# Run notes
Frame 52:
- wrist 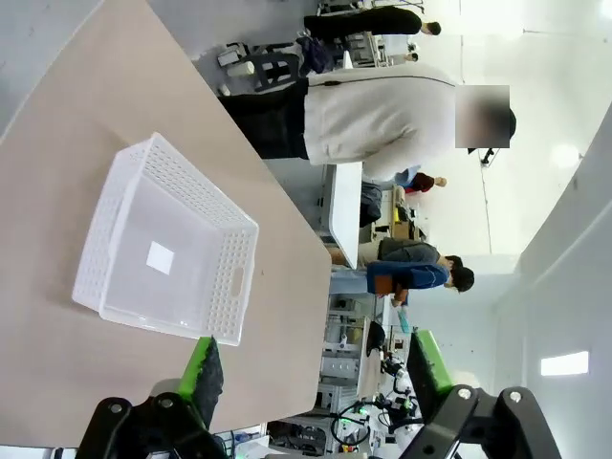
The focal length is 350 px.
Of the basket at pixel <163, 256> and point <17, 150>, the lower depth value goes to point <17, 150>.
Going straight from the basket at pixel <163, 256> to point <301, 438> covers 2.54 meters.
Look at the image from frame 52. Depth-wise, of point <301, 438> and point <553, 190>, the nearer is point <301, 438>.
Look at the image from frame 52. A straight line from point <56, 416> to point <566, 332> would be 3.15 meters long.
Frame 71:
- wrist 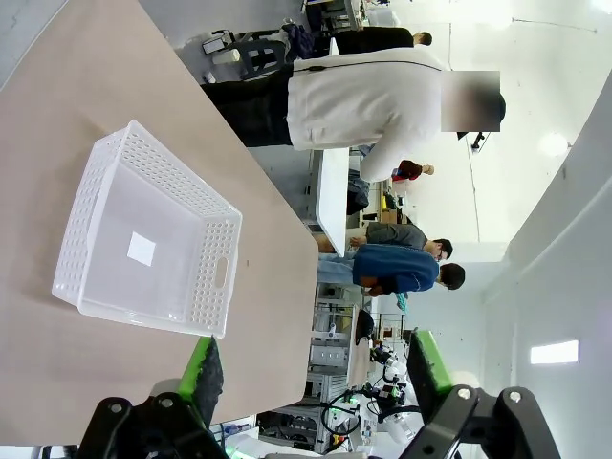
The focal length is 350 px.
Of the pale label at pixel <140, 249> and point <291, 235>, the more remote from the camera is point <291, 235>.
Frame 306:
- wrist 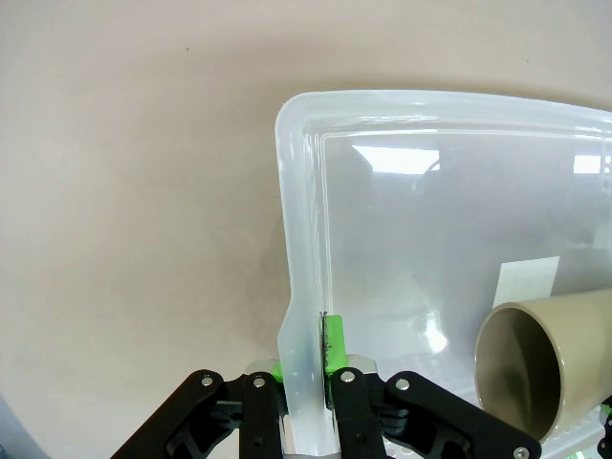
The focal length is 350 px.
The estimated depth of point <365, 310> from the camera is 0.20 meters.
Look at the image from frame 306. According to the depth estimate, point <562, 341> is 0.12 meters from the camera.
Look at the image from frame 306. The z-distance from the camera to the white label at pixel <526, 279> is 0.19 meters.
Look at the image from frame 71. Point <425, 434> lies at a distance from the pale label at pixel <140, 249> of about 0.45 meters.
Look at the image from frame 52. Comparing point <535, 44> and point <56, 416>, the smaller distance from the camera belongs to point <56, 416>.
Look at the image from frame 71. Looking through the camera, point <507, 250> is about 3.75 meters away.
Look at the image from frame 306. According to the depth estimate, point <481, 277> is 0.19 meters from the camera.
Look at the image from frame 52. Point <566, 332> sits 2.20 meters from the camera.
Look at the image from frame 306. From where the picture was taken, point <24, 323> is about 0.22 meters away.
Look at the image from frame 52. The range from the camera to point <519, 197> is 3.62 meters.
